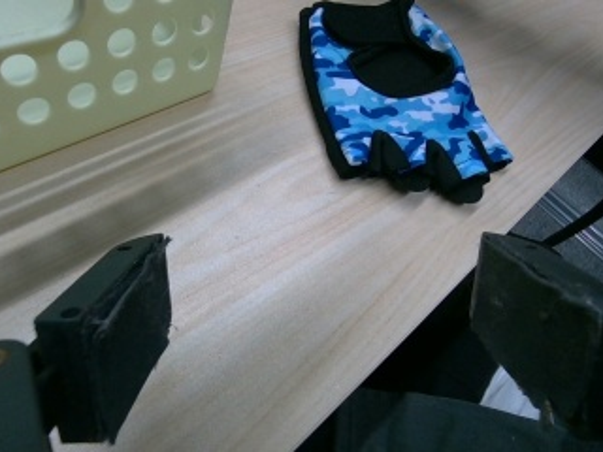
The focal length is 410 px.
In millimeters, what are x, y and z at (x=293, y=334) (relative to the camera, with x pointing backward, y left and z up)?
(-129, 3, -34)

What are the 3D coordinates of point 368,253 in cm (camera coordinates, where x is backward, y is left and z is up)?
(-15.4, -2.5, -1.0)

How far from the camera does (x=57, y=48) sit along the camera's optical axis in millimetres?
109

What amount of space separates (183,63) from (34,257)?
8.3cm

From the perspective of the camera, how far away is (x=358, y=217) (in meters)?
0.162

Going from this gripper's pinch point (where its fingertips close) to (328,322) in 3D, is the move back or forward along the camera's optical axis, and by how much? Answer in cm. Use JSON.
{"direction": "forward", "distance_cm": 2.1}

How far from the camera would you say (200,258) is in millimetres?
134

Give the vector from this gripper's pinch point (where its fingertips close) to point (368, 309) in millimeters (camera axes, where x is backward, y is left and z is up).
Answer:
(-27, -16, -21)

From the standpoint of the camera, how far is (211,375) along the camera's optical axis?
0.379 feet

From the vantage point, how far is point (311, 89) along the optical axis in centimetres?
18.9

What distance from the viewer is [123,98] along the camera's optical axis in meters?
0.141

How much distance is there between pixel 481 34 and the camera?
0.274 meters

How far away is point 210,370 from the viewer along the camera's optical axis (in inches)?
4.58

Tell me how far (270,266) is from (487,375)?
166 millimetres

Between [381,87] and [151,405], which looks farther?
[381,87]

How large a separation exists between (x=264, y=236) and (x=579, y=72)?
0.271 metres

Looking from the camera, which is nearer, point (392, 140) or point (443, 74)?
point (392, 140)

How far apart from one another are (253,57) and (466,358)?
0.656 feet

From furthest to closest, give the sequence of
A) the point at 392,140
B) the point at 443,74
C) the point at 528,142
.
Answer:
the point at 528,142
the point at 443,74
the point at 392,140

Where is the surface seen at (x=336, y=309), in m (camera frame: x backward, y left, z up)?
(-0.138, -0.012, -0.028)

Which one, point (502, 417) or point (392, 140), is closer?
point (392, 140)

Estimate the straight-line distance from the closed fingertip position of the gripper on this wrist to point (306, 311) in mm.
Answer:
29

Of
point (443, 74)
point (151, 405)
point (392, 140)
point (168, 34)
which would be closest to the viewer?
point (151, 405)

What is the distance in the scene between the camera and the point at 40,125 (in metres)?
0.125

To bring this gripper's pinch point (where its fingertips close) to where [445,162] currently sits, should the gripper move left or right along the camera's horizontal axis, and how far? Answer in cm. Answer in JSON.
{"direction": "right", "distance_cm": 5.5}

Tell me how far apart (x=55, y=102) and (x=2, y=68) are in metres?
0.020

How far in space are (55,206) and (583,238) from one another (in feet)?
4.340
